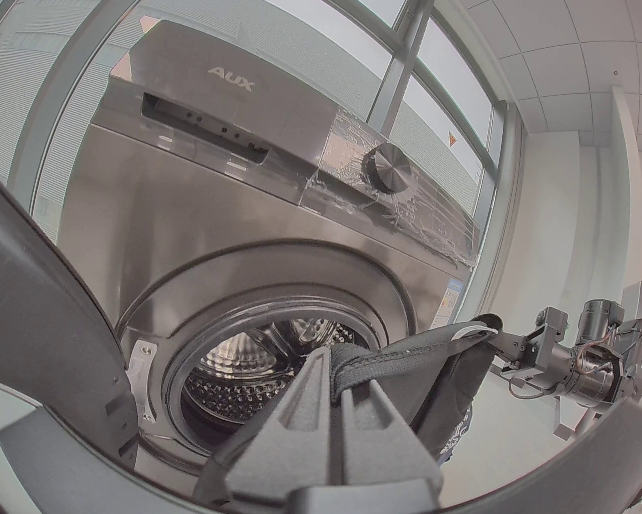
[request] Tell me how far into the scene pixel (307, 186) sits, measured from the camera. A rough figure will do.
[reply] 8 in.
[request] Checking: how far is pixel (178, 318) from my camera right now? A rough figure will do.
[reply] 7 in.
[request] From where this photo was taken, how far away is pixel (504, 245)? A rough figure will do.
[reply] 65 in.
